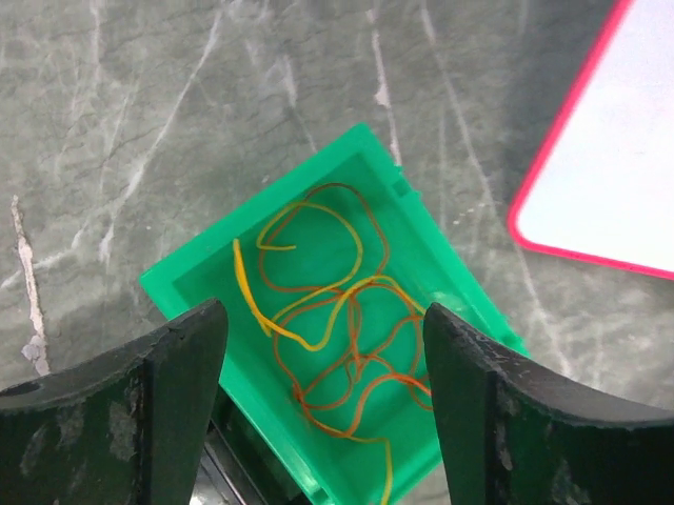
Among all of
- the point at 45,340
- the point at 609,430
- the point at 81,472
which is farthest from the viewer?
the point at 45,340

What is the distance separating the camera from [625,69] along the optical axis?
0.222 m

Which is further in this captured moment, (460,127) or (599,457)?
(460,127)

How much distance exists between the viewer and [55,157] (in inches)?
10.05

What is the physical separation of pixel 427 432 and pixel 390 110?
19.8 centimetres

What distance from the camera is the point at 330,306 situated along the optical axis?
27.7 centimetres

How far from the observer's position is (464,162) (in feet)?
0.976

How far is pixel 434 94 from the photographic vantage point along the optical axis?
295mm

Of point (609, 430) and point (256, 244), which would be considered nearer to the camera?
point (609, 430)

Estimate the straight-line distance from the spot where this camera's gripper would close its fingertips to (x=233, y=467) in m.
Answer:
0.094

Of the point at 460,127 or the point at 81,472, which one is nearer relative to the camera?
the point at 81,472

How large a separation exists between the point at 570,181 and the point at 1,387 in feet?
1.114

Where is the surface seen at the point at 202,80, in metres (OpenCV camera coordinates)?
(-0.079, -0.102, 0.270)

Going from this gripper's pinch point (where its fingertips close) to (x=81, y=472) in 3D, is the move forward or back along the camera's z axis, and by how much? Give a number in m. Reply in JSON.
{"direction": "back", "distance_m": 0.082}

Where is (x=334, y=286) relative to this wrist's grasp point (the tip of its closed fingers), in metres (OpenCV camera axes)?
(0.003, 0.002, 0.128)

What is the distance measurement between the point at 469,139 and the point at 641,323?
182 millimetres

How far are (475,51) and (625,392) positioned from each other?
259mm

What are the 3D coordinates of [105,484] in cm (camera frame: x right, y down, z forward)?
(-3.8, 3.8, 7.4)

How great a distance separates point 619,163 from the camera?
252 mm

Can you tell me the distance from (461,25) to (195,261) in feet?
0.771

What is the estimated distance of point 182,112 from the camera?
26.8 cm

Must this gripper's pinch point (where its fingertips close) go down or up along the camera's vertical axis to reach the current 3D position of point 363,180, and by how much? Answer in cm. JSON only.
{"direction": "up", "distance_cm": 5.4}

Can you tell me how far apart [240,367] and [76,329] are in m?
0.116

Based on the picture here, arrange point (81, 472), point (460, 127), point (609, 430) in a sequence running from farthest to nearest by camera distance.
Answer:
1. point (460, 127)
2. point (81, 472)
3. point (609, 430)

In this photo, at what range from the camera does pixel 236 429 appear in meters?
0.210

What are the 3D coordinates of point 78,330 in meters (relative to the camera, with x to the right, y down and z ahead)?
(-0.146, 0.044, 0.256)

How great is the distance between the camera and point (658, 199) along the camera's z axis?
26.3 centimetres
